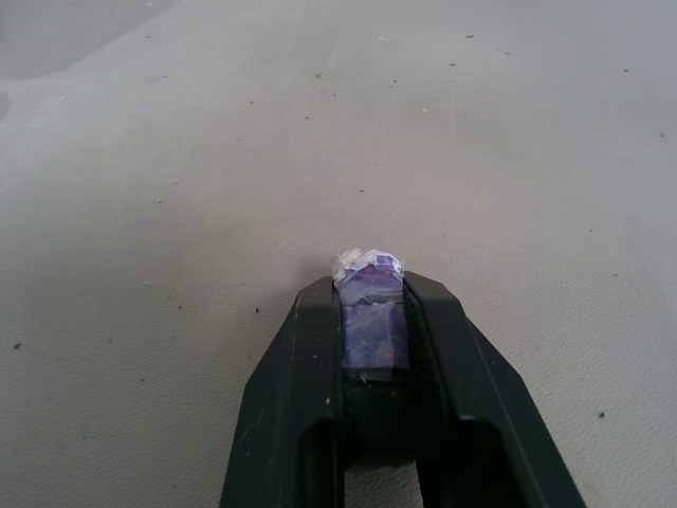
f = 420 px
Out of point (376, 419) and point (639, 264), the one further from the camera is point (639, 264).
Point (647, 485) has a depth from the camera of 3.3 inches.
The camera is separated from point (62, 451) by 3.3 inches.
Weighing point (495, 356) against point (28, 404) for camera distance, the nearer is point (495, 356).
The Euclidean distance from point (639, 264) to point (647, 485) measures 2.4 inches.
From the lens, point (610, 264) is about 4.6 inches away.
